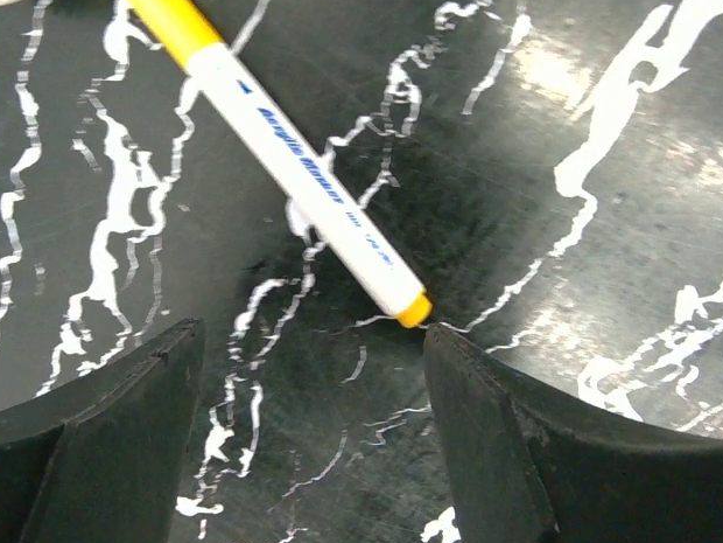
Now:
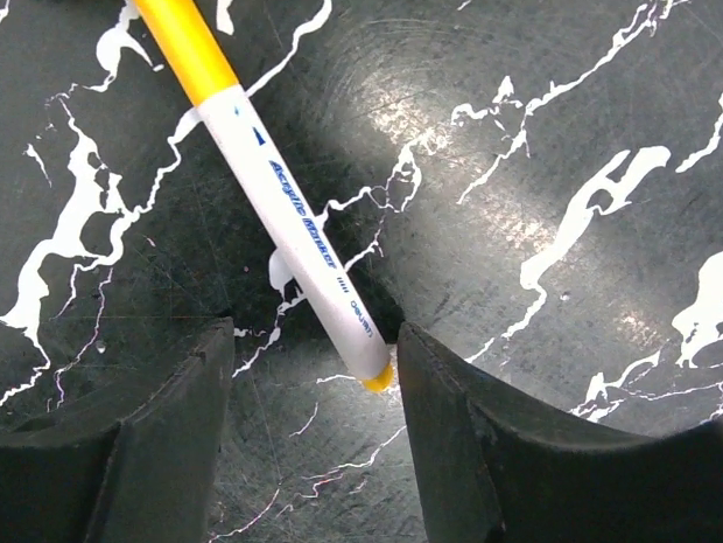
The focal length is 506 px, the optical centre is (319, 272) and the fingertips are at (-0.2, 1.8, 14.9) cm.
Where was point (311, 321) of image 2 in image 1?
[338, 264]
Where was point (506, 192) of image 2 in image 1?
[520, 90]
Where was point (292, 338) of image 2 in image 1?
[325, 282]
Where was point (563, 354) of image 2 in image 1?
[633, 268]
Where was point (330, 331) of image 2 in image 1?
[354, 273]
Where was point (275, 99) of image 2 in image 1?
[262, 48]
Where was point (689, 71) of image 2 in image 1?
out of view
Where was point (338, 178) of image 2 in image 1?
[334, 113]
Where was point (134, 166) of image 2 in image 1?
[157, 141]
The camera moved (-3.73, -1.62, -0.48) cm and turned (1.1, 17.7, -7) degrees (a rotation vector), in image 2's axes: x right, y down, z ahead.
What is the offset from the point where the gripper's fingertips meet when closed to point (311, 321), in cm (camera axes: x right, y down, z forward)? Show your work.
Match in image 1: (338, 264)
Lens distortion: small
Without the rotation = (338, 264) rotated by (-1.1, -17.7, 7) degrees = (179, 266)
Parallax in x = 179 - 311 = -132 px
Pixels from centre = 179 - 319 = -140 px
Depth = (focal length × move right - pixels from centre × move ahead) / parallax = (506 × (-3.73) - (-140) × (-0.48)) / (-132) = (-1887.38 - 67.2) / (-132) = -1954.58 / (-132) = 14.8 cm
Right of the camera = (x - centre x) × depth / focal length = (311 - 319) × 14.8 / 506 = -0.2 cm
Down from the camera = (y - centre y) × depth / focal length = (321 - 272) × 14.8 / 506 = 1.4 cm
Offset = (right, down, depth) - fingertips = (-0.2, 1.4, 14.8) - (-0.2, 1.8, 14.9) = (0.0, -0.4, -0.1) cm
Is that point where the fingertips would close? yes
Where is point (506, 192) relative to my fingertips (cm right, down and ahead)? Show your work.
Match in image 1: (520, 90)
Lens distortion: small
Without the rotation = (520, 90) rotated by (-1.1, -17.7, 7) degrees = (372, 128)
Parallax in x = 372 - 506 = -134 px
Pixels from centre = 372 - 319 = 53 px
Depth = (focal length × move right - pixels from centre × move ahead) / parallax = (506 × (-3.73) - 53 × (-0.48)) / (-134) = (-1887.38 - (-25.44)) / (-134) = -1861.94 / (-134) = 13.9 cm
Right of the camera = (x - centre x) × depth / focal length = (506 - 319) × 13.9 / 506 = 5.1 cm
Down from the camera = (y - centre y) × depth / focal length = (192 - 272) × 13.9 / 506 = -2.2 cm
Offset = (right, down, depth) - fingertips = (5.1, -2.2, 13.9) - (-0.2, 1.8, 14.9) = (5.3, -4.0, -1.0) cm
Is that point where the fingertips would close? no
